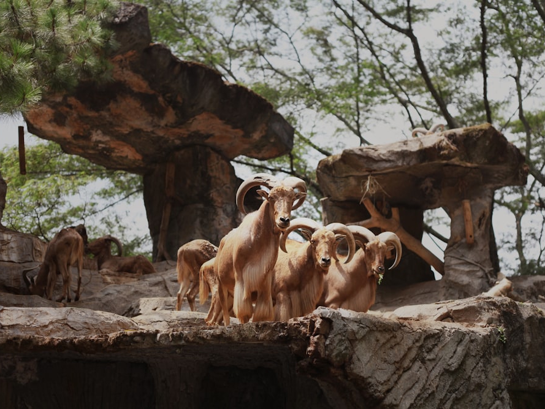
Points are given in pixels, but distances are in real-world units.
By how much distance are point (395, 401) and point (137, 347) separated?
6.46 ft

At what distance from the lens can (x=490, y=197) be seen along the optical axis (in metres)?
14.9

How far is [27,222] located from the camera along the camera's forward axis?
69.2 feet

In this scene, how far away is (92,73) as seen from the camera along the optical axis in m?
12.4

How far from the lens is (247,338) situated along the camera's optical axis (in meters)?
5.28

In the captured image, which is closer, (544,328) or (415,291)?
(544,328)

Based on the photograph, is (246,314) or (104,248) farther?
(104,248)

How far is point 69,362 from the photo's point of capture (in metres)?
7.06

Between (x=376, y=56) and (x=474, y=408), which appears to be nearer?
(x=474, y=408)

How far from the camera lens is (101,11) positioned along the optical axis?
1197 centimetres

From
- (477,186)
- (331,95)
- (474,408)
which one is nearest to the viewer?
(474,408)

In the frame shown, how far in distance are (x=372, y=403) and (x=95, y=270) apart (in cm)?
1154

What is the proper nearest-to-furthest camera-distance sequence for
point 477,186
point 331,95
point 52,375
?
1. point 52,375
2. point 477,186
3. point 331,95

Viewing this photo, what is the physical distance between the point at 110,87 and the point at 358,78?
28.2ft

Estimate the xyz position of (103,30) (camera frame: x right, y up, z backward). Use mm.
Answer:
(-2708, 2777, -12449)

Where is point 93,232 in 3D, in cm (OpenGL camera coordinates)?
(-524, -81, -2276)

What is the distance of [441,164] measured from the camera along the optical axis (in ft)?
47.4

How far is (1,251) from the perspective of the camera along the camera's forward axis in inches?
523

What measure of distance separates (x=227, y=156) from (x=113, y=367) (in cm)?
1161

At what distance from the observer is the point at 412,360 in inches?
216

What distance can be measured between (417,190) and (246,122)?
421 cm

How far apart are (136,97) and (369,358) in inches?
478

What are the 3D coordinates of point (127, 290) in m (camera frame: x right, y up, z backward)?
(-2.61, -1.54, -13.97)
